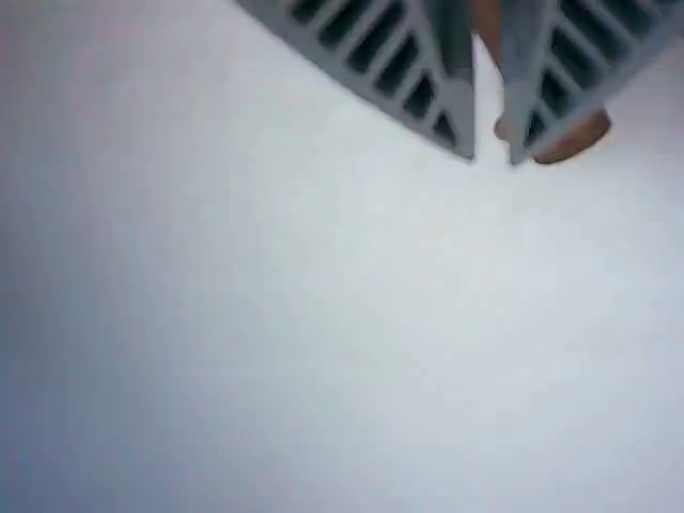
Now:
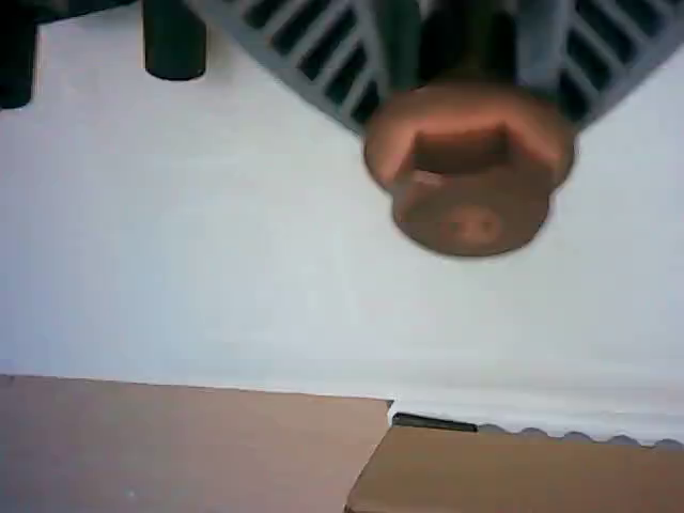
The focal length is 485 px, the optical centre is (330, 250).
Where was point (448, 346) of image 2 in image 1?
out of view
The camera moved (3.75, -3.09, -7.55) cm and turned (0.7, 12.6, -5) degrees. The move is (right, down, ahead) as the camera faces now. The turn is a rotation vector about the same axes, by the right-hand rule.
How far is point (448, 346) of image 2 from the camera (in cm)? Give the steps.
Match in image 1: out of view, so can't triangulate
Depth ≈ 29.6 cm
